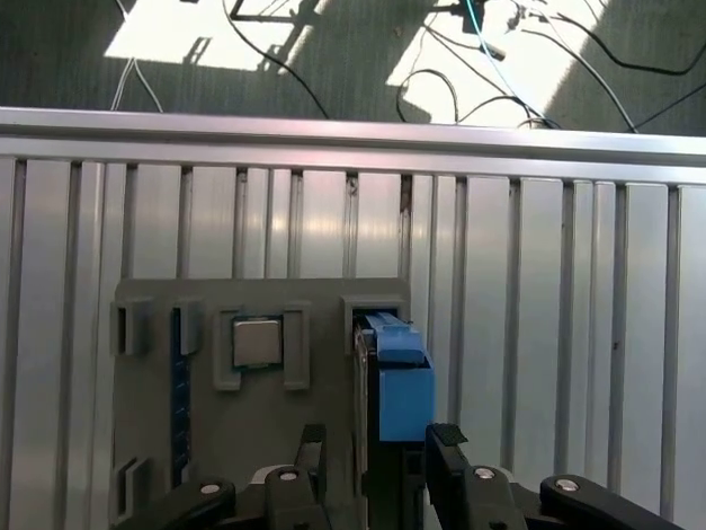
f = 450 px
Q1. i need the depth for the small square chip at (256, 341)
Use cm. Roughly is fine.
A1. roughly 30 cm

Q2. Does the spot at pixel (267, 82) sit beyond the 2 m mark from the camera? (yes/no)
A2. no

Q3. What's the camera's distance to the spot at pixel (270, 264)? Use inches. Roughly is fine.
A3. roughly 13 in

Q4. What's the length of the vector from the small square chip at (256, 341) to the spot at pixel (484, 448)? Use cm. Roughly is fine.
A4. roughly 18 cm

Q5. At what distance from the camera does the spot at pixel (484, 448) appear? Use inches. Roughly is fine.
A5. roughly 13 in

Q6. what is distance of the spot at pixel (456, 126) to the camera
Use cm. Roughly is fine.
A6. roughly 33 cm

